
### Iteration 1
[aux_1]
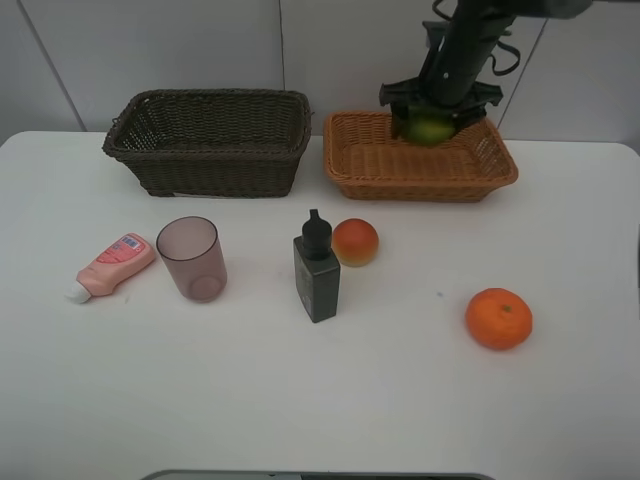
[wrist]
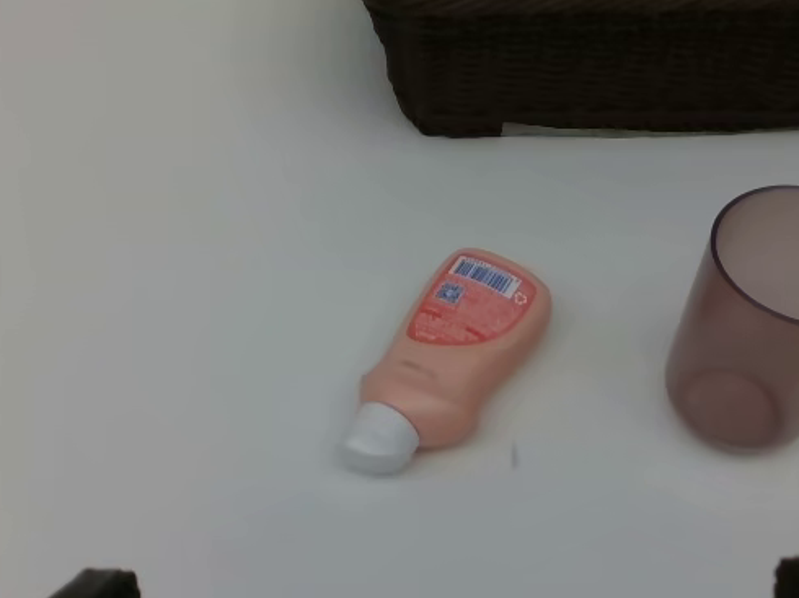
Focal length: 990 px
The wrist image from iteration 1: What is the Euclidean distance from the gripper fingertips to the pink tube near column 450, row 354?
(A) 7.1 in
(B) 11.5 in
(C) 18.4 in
B

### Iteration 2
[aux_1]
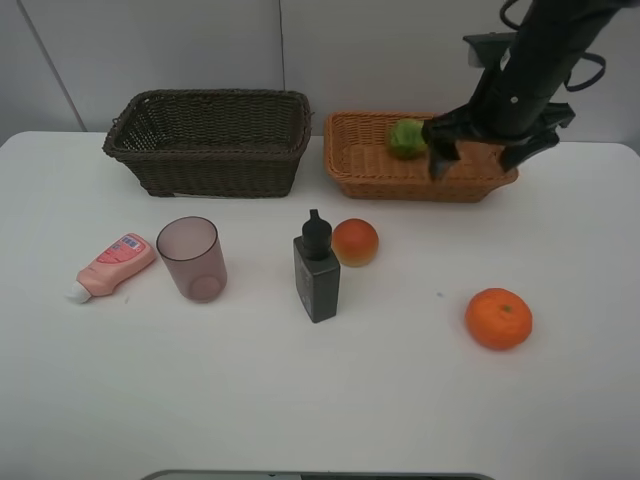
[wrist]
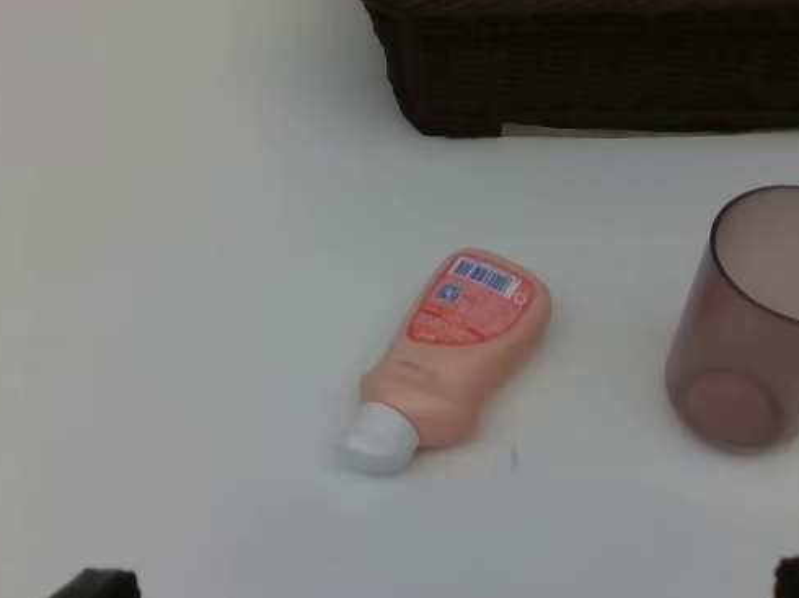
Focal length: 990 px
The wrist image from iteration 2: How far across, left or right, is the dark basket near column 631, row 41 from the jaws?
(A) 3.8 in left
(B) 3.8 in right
B
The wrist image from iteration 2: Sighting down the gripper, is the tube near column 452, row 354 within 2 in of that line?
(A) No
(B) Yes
A
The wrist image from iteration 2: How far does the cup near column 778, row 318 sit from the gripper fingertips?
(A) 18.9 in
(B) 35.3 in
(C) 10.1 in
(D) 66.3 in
C
